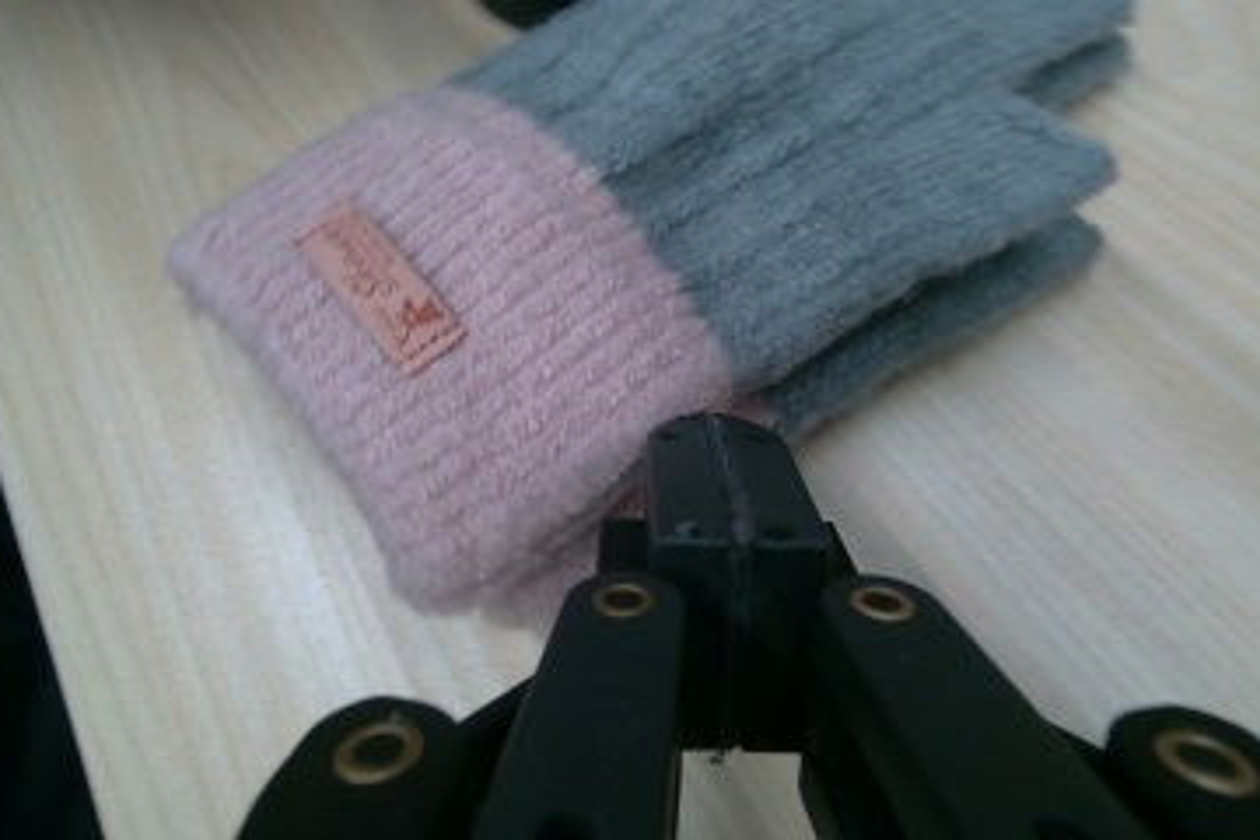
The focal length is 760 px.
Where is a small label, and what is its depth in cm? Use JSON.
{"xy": [372, 278], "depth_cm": 11.1}
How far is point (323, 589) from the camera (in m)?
0.130
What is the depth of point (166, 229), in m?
0.167
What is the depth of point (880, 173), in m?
0.126
